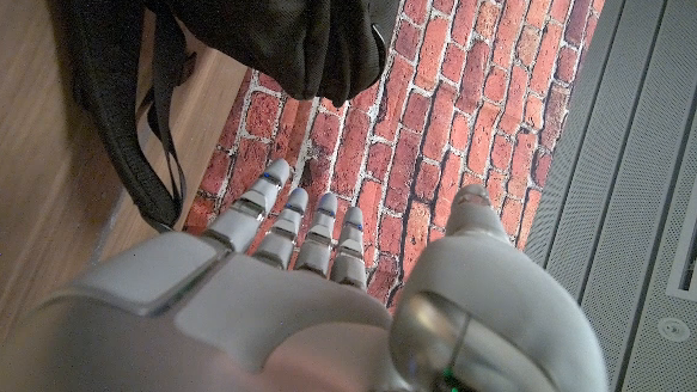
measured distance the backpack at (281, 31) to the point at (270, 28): 0.8cm
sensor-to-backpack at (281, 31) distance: 17.9cm
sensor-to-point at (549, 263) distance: 137.9cm
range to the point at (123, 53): 19.1cm
